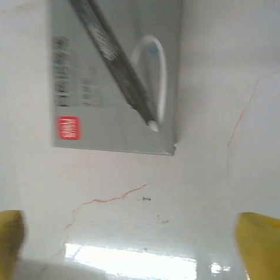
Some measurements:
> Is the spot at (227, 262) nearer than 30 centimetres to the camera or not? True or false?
True.
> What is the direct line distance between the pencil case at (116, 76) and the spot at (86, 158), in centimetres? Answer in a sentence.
The 3D distance between the pencil case at (116, 76) and the spot at (86, 158) comes to 8.1 centimetres.
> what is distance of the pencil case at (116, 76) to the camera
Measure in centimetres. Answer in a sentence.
The estimated depth of the pencil case at (116, 76) from the camera is 14.0 centimetres.
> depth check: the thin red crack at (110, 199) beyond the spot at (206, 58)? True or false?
True.
